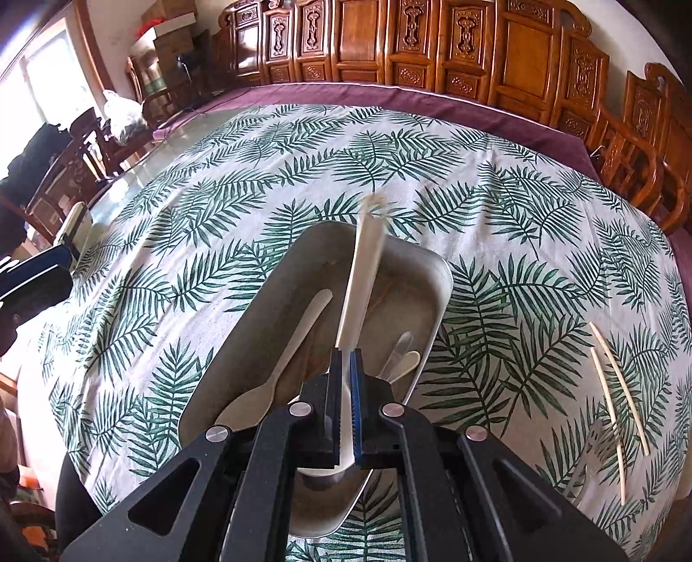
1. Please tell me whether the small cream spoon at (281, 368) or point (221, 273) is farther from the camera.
point (221, 273)
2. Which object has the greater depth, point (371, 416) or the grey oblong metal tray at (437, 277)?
the grey oblong metal tray at (437, 277)
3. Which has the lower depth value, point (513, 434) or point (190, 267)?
point (513, 434)
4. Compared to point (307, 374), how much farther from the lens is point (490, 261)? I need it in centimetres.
3.5 cm
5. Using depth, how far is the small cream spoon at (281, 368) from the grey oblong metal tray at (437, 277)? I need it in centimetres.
13.8 cm
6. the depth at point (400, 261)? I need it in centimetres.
20.6 cm
